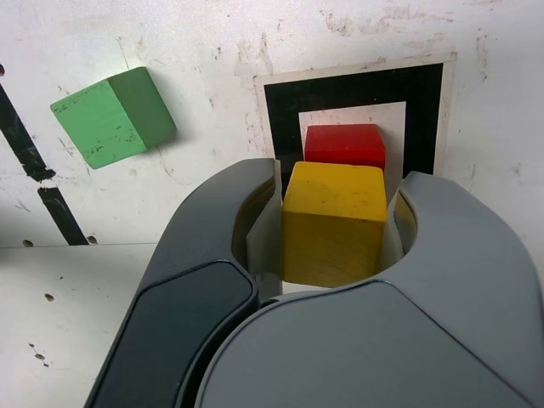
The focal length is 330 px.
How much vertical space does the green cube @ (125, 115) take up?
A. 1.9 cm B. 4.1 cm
B
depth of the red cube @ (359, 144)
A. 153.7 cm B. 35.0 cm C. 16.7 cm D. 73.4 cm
C
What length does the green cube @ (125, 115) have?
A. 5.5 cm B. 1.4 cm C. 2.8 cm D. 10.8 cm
A
